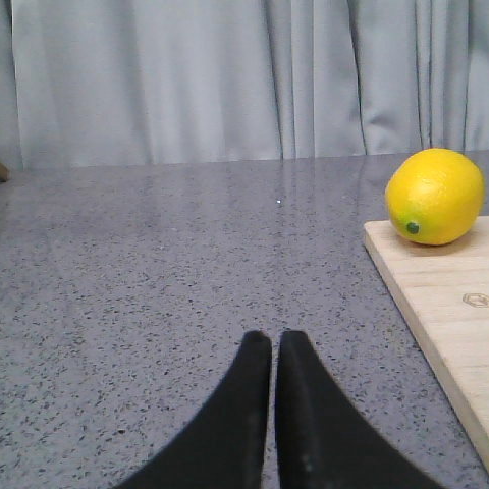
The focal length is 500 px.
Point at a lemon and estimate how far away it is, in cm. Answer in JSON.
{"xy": [434, 194], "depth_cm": 33.9}
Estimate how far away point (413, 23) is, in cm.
66.8
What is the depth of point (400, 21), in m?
0.667
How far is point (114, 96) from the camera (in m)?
0.691
